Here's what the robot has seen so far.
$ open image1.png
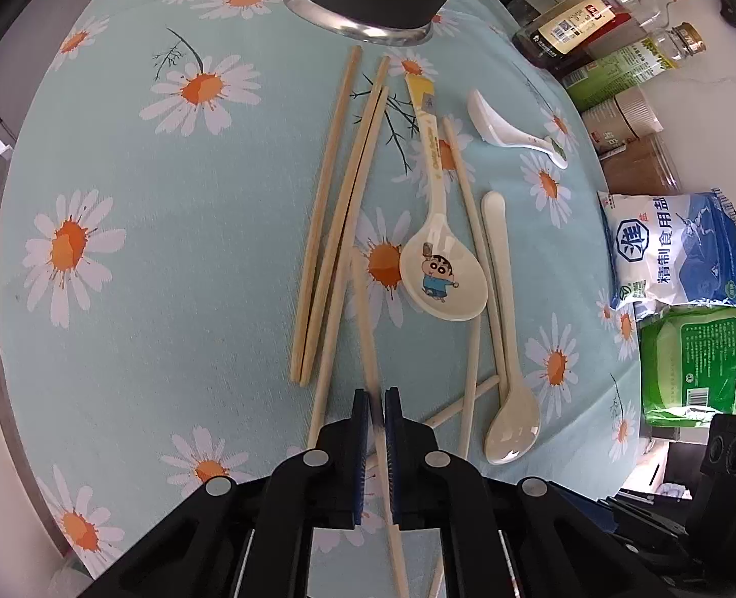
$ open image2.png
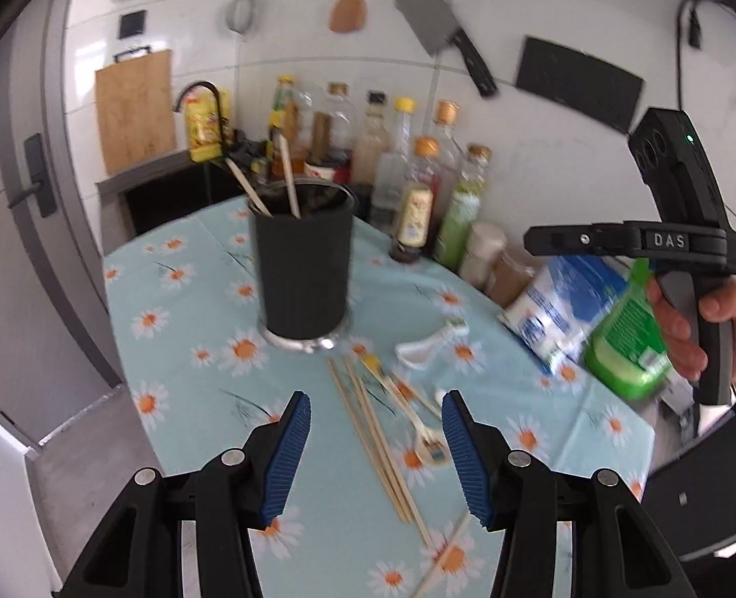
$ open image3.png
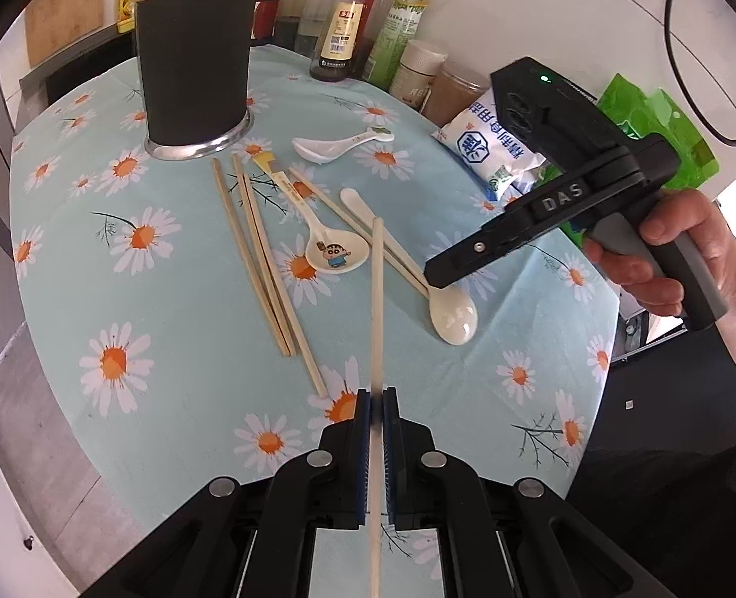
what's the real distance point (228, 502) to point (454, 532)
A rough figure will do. 5 cm
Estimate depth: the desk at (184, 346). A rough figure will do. 17 cm
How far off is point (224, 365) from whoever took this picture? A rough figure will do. 17 cm
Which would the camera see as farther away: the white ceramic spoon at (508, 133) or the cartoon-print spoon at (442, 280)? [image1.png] The white ceramic spoon
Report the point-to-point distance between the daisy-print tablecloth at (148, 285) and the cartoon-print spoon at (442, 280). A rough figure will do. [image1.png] 13 cm
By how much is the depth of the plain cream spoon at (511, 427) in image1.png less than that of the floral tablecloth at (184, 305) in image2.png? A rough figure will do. 24 cm
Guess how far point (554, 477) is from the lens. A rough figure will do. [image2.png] 6 cm
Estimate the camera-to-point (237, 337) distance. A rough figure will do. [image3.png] 18 cm
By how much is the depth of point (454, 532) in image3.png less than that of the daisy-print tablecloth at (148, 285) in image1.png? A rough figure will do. 5 cm
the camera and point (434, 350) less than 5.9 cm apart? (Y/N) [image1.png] N
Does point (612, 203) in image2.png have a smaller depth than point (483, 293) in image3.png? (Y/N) N
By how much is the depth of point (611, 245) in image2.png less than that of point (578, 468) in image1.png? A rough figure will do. 5 cm
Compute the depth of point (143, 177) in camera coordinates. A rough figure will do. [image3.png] 22 cm
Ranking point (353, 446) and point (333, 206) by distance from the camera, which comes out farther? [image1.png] Point (333, 206)
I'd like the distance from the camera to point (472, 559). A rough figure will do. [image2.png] 19 cm
